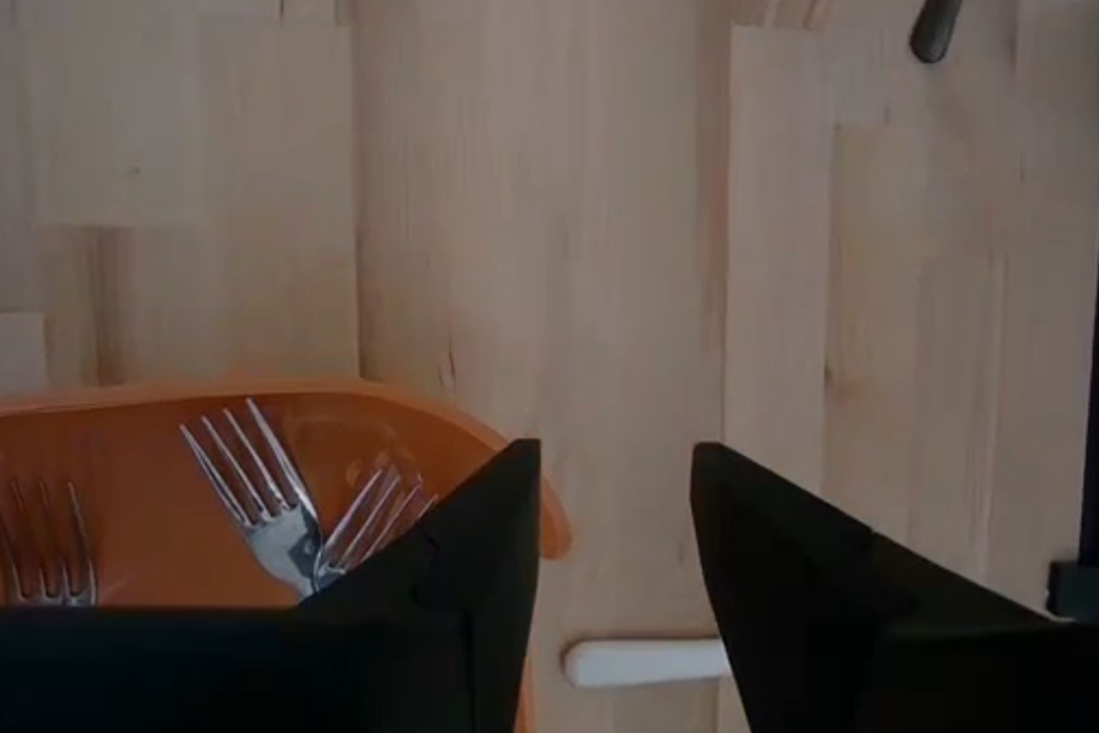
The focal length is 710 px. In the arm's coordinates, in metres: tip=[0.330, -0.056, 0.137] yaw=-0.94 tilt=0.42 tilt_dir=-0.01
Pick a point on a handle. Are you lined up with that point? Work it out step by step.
Handle: at (607, 664)
Spot straight below the gripper: (489, 406)
Gap right in the picture: about 0.046 m
Gap up in the picture: about -0.102 m
Picture right, in the arm's axes = (cos(yaw), sin(yaw)) = (cos(-0.94), sin(-0.94)) = (0.590, -0.808)
Picture up, in the arm's axes = (-sin(yaw), cos(yaw)) = (0.808, 0.590)
Move = gap right * picture right + gap up * picture up = 0.046 * (0.590, -0.808) + (-0.102) * (0.808, 0.590) = (-0.055, -0.097) m
Target = tip + move = (0.330, -0.056) + (-0.055, -0.097) = (0.275, -0.153) m
Distance to move = sqrt((-0.055)^2 + (-0.097)^2) = 0.112 m
Lined up (within 0.02 m)? 0.112 >= 0.02, so no
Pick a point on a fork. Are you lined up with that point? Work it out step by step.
Fork: at (33, 555)
Spot straight below the gripper: (489, 406)
Gap right in the picture: about -0.141 m
Gap up in the picture: about -0.043 m
Picture right, in the arm's axes = (cos(yaw), sin(yaw)) = (cos(-0.94), sin(-0.94)) = (0.590, -0.808)
Picture up, in the arm's axes = (-sin(yaw), cos(yaw)) = (0.808, 0.590)
Move = gap right * picture right + gap up * picture up = -0.141 * (0.590, -0.808) + (-0.043) * (0.808, 0.590) = (-0.118, 0.089) m
Target = tip + move = (0.330, -0.056) + (-0.118, 0.089) = (0.212, 0.033) m
Distance to move = sqrt((-0.118)^2 + 0.089^2) = 0.148 m
Lined up (within 0.02 m)? 0.148 >= 0.02, so no
